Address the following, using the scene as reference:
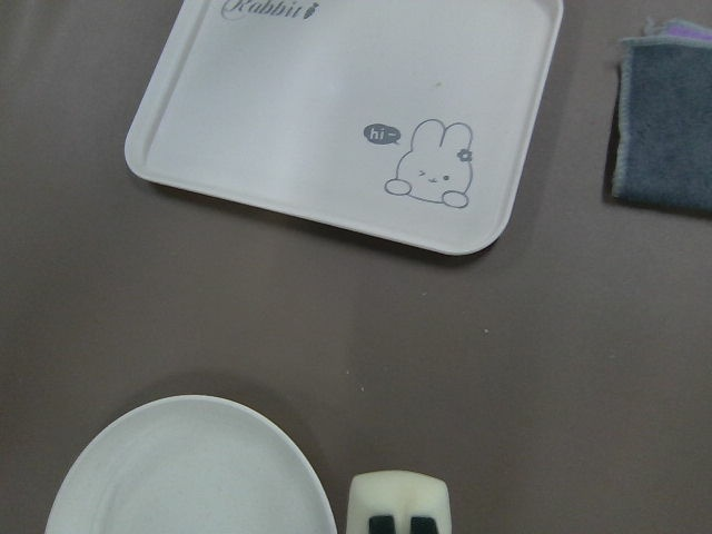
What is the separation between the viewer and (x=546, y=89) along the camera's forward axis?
1.192ft

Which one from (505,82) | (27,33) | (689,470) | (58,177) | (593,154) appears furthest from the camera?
(27,33)

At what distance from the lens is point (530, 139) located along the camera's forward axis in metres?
0.356

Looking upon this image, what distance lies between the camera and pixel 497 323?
0.331m

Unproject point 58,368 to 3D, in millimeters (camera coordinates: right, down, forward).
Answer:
(-229, 79, 394)

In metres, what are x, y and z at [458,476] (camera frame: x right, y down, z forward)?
(0.062, 0.128, 0.312)

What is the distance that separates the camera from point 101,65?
1.527ft

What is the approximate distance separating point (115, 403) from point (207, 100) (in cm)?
24.8

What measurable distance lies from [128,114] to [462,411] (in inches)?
14.37

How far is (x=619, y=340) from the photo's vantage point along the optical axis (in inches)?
12.29

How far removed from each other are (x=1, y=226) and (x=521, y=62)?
1.462 ft

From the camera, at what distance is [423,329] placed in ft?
1.116

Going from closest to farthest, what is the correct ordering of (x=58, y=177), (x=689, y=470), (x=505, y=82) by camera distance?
(x=689, y=470)
(x=505, y=82)
(x=58, y=177)

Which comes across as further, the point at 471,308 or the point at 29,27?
the point at 29,27

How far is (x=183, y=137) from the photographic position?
0.422 m

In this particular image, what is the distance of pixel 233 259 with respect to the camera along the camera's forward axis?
38.5cm

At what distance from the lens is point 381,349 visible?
343 mm

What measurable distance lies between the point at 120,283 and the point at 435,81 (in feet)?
0.939

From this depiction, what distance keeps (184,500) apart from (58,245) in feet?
0.763

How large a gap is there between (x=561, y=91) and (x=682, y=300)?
16.1 centimetres

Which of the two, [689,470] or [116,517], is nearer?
[689,470]

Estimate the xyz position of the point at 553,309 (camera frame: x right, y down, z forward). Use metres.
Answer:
(0.124, 0.028, 0.325)

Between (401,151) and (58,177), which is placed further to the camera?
(58,177)
